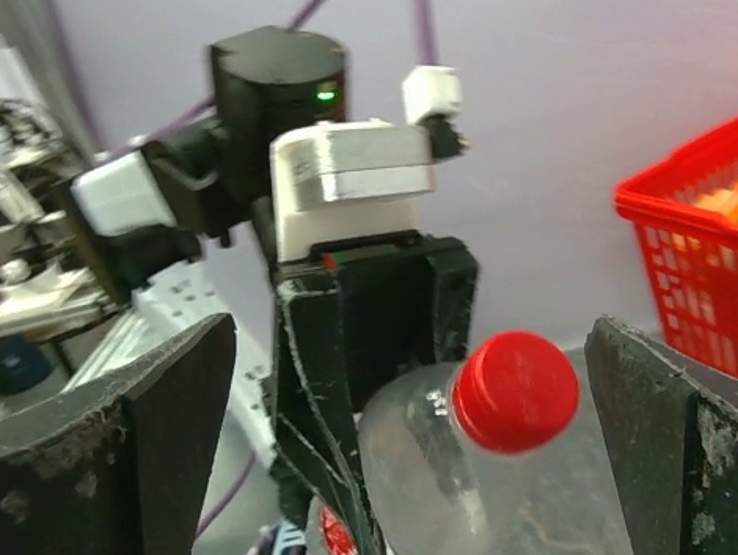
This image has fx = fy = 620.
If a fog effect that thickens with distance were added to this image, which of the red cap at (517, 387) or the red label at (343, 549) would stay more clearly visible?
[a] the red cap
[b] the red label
[a] the red cap
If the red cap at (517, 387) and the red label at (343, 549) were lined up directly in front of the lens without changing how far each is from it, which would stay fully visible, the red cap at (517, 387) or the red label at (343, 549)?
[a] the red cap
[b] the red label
[a] the red cap
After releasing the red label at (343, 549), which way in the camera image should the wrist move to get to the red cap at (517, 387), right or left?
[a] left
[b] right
[b] right
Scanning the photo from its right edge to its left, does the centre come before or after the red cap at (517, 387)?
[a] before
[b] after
[b] after
